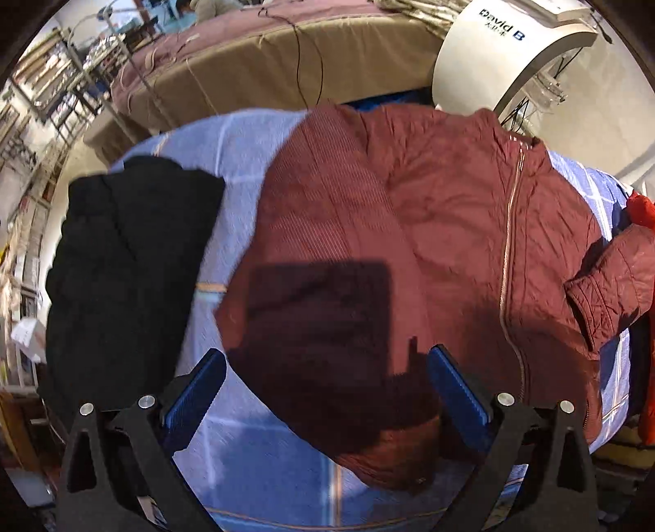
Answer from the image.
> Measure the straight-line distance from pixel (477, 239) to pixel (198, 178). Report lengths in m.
0.336 m.
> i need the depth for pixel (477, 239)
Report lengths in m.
0.201 m.
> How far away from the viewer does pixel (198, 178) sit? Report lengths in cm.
28.5 cm.
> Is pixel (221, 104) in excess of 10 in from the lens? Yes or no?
Yes.
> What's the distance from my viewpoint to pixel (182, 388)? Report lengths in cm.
7.3 cm.
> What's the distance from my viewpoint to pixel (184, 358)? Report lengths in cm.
24.8 cm.
